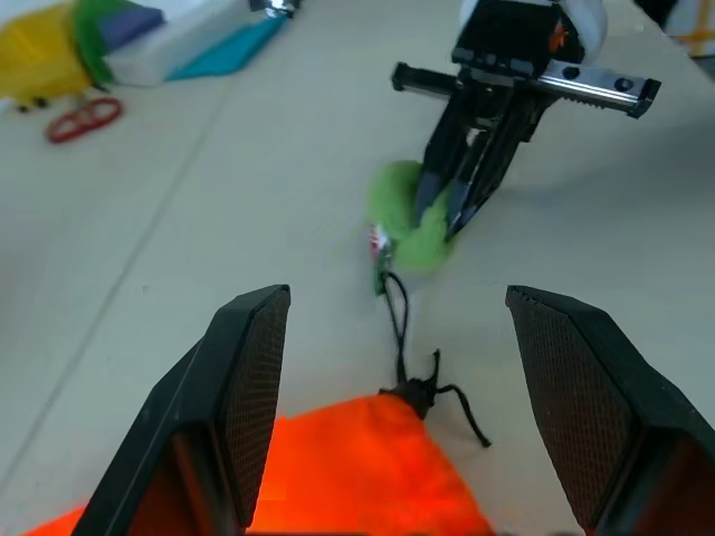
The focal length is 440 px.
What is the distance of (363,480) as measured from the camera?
16.6cm

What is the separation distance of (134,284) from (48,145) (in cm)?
34.4

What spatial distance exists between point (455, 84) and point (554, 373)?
19.3 cm

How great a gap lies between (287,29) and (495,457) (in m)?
0.592

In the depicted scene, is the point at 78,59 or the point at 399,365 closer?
the point at 399,365

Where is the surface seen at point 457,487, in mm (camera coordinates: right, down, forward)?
(36, 78, 156)

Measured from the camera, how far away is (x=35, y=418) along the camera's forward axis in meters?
0.231

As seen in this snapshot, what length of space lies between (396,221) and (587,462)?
168mm

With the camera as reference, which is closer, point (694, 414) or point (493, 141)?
point (694, 414)

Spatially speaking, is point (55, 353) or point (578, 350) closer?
point (578, 350)

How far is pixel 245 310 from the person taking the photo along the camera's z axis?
0.080 metres

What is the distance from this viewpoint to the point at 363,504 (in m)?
0.160

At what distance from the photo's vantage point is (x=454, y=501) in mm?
153

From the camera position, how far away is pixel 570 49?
222mm

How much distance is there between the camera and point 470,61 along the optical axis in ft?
0.687

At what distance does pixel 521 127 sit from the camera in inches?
8.58

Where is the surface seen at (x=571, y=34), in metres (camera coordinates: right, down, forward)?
(0.108, -0.119, 0.219)

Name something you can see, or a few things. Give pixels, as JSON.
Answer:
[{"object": "thin dark cord", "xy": [398, 323]}]
